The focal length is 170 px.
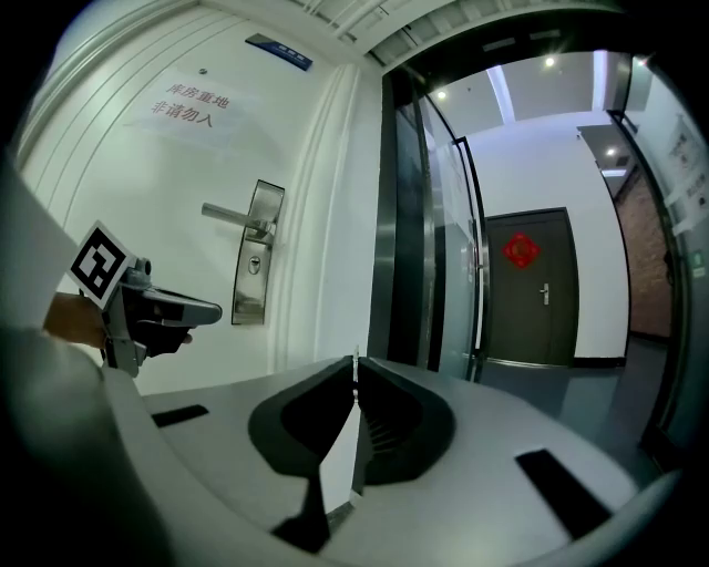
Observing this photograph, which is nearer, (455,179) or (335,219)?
(335,219)

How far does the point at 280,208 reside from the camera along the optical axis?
1.200 ft

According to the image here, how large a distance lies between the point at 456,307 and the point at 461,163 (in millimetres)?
1235

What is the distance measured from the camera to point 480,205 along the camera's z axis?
3.356ft

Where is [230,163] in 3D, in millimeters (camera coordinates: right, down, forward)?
(-280, -257, 277)

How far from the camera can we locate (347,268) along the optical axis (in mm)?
452

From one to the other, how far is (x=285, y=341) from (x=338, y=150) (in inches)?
21.38

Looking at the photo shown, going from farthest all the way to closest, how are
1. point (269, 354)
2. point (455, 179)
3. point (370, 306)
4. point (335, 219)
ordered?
point (455, 179) → point (370, 306) → point (335, 219) → point (269, 354)

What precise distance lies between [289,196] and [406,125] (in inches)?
27.62

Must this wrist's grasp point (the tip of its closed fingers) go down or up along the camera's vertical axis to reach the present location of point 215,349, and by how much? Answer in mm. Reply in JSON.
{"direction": "down", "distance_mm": 88}

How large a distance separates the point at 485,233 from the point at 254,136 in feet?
4.444

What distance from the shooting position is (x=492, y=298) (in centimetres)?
219.9

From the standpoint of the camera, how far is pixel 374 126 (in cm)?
57.6

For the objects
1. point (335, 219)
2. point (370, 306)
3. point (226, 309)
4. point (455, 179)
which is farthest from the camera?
point (455, 179)

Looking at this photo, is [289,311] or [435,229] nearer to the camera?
[289,311]

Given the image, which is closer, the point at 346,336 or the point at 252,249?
the point at 252,249

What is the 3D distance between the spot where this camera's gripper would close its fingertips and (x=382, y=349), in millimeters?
399

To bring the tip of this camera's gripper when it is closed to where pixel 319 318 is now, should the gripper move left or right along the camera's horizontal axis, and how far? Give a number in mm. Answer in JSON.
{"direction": "left", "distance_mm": 79}

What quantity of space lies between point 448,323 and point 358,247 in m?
0.448

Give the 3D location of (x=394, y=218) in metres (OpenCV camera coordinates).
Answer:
(0.120, -0.188, 0.503)

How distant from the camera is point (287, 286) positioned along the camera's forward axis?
35.2 cm

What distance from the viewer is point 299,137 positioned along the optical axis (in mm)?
391

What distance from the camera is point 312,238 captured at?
1.262ft

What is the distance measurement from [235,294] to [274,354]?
15.8 cm

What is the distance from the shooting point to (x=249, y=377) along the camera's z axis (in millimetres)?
298

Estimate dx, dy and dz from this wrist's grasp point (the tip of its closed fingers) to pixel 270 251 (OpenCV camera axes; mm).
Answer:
(-183, -112, 240)

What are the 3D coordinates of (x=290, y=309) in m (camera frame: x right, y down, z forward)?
(-0.145, 0.069, 0.353)
